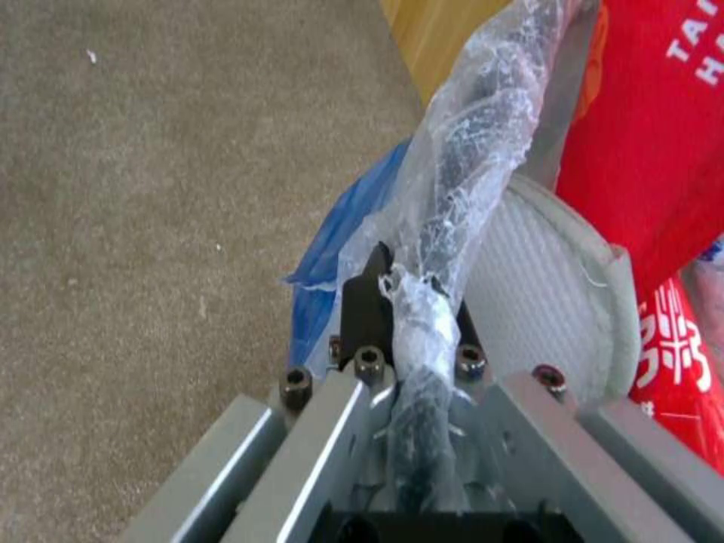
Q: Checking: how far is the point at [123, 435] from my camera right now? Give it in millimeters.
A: 315 mm
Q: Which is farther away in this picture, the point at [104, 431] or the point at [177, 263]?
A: the point at [177, 263]
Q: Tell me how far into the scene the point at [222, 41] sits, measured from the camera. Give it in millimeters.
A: 519 mm
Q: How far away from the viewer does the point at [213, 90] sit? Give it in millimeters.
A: 483 mm
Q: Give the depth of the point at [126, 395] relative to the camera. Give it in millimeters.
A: 326 mm
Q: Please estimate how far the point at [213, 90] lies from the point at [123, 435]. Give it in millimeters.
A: 333 mm
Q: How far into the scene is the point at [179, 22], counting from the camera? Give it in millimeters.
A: 503 mm
